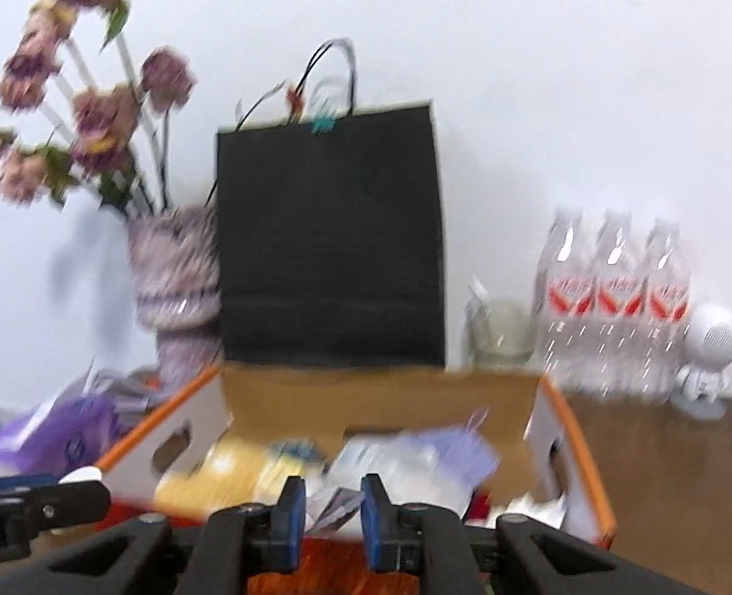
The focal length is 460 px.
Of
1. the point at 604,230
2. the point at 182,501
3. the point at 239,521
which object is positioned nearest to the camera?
the point at 239,521

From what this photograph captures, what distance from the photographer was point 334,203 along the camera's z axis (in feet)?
1.576

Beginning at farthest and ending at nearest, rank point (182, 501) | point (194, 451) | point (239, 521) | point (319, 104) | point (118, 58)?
point (118, 58) > point (319, 104) > point (194, 451) > point (182, 501) > point (239, 521)

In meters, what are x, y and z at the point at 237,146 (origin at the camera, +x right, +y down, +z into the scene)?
(-0.143, -0.178, 0.494)

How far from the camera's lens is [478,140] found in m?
0.531

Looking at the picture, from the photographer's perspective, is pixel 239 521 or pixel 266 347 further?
pixel 266 347

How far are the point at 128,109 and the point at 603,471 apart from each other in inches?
23.88

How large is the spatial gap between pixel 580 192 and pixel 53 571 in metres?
0.586

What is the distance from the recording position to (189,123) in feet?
2.010

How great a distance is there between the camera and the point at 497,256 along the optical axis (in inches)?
21.89

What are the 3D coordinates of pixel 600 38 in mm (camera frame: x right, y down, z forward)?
(297, -343, 459)

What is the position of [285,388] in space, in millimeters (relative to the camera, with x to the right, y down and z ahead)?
(-82, 92, 454)

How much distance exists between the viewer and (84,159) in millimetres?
424

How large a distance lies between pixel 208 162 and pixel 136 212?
13.9 cm

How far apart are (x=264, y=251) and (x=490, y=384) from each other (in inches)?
11.06

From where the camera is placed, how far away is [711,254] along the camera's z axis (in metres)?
0.476

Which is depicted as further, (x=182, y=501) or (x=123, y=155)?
(x=123, y=155)

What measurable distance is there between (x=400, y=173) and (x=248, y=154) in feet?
0.575

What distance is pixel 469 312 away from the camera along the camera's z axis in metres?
0.550

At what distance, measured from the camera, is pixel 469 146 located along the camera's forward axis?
536 millimetres

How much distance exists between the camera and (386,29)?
0.524 metres

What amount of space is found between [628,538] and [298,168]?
0.472 m

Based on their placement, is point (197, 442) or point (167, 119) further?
point (167, 119)
